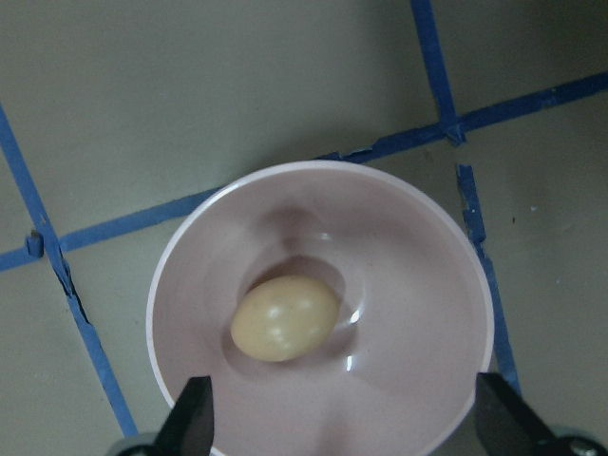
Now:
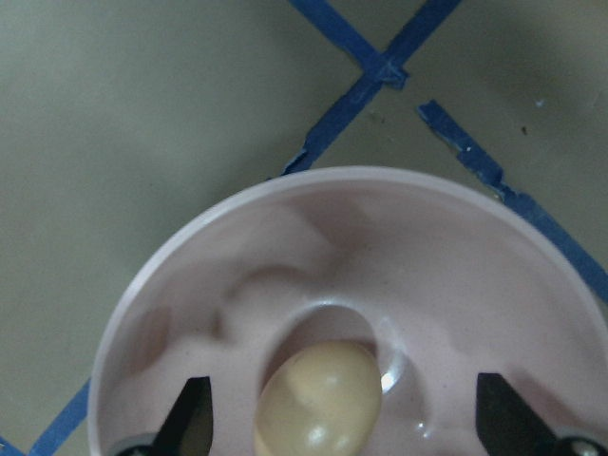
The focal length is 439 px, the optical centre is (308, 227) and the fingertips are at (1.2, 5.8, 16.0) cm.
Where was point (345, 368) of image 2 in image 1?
[319, 301]
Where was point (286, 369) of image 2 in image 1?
[278, 281]
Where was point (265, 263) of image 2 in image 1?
[304, 207]
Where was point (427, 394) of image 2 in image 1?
[354, 350]
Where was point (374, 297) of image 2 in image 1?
[357, 270]
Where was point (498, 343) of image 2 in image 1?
[419, 340]
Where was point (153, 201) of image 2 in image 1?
[253, 120]
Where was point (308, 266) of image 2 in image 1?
[329, 225]
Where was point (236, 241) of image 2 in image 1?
[298, 186]
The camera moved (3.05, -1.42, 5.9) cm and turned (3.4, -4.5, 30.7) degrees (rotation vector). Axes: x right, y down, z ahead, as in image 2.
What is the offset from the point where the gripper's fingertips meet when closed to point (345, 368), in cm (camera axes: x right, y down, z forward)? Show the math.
Match in image 1: (319, 301)
Lens distortion: small
With the camera's turn undone = (319, 301) rotated by (-3.4, 4.5, -30.7) degrees = (396, 302)
Disparity in y = 302 - 368 = -66 px
Pixels from centre = 302 - 227 = 75 px
Depth = (focal length × move down - pixels from centre × move ahead) / disparity = (439 × (-1.42) - 75 × 5.9) / (-66) = (-623.38 - 442.5) / (-66) = -1065.88 / (-66) = 16.1 cm
Right of the camera = (x - centre x) × depth / focal length = (345 - 308) × 16.1 / 439 = 1.4 cm
Down from the camera = (y - centre y) × depth / focal length = (368 - 227) × 16.1 / 439 = 5.2 cm
From the fingertips = (right, down, depth) - fingertips = (1.4, 5.2, 16.1) - (1.2, 5.8, 16.0) = (0.2, -0.6, 0.1) cm
Between the fingers? yes
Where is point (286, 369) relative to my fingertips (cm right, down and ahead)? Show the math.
Match in image 1: (278, 281)
Lens distortion: small
With the camera's turn undone = (278, 281) rotated by (-3.4, 4.5, -30.7) degrees = (350, 305)
Disparity in x = 350 - 286 = 64 px
Pixels from centre = 350 - 308 = 42 px
Depth = (focal length × move right - pixels from centre × move ahead) / disparity = (439 × 3.05 - 42 × 5.9) / 64 = (1338.95 - 247.8) / 64 = 1091.15 / 64 = 17.0 cm
Right of the camera = (x - centre x) × depth / focal length = (286 - 308) × 17.0 / 439 = -0.9 cm
Down from the camera = (y - centre y) × depth / focal length = (369 - 227) × 17.0 / 439 = 5.5 cm
From the fingertips = (right, down, depth) - fingertips = (-0.9, 5.5, 17.0) - (1.2, 5.8, 16.0) = (-2.1, -0.3, 1.0) cm
Between the fingers? maybe
